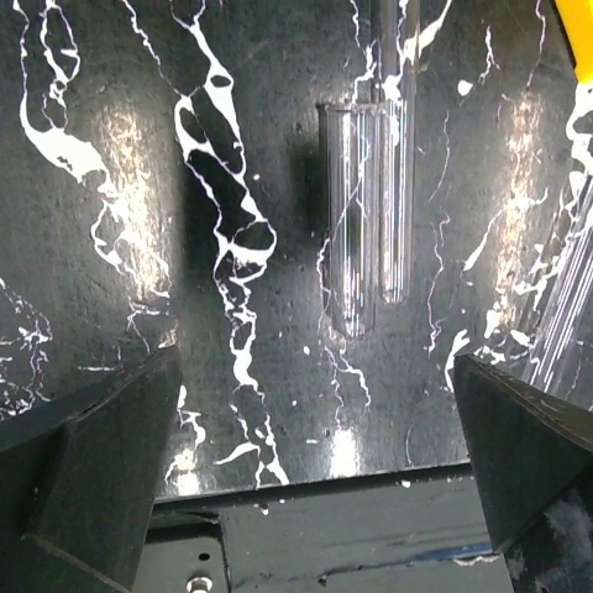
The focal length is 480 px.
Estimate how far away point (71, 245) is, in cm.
19.5
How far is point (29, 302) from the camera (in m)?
0.201
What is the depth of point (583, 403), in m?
0.270
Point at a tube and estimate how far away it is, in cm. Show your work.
Position in the image: (352, 124)
Edge pixels: (352, 104), (352, 336)
Size in the image = 336 − 104 = 232 px
Physical size ≈ 10.3 cm
Depth = focal length × physical size / size in the image = 480 × 10.3 / 232 = 21.3 cm
